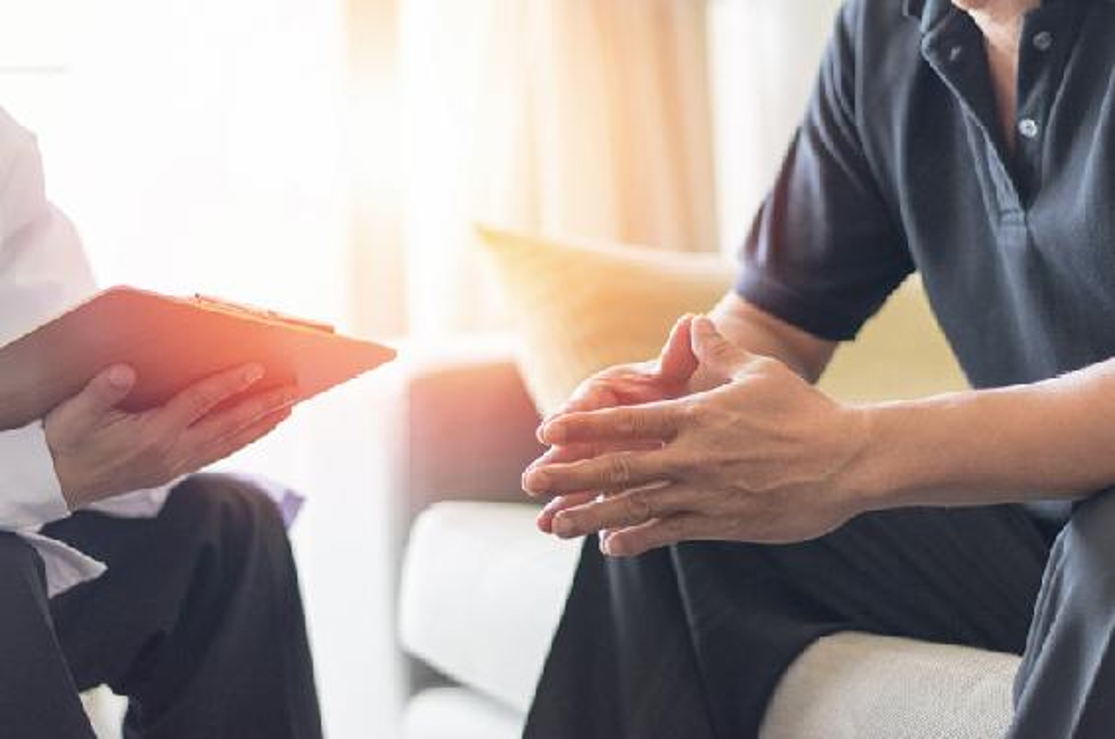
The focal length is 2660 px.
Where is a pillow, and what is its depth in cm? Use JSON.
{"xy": [664, 286], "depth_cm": 230.6}
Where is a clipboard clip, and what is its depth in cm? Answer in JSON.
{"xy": [262, 314], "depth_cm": 167.0}
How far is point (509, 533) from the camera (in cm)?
219.2
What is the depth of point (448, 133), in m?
3.018
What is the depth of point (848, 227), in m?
1.891
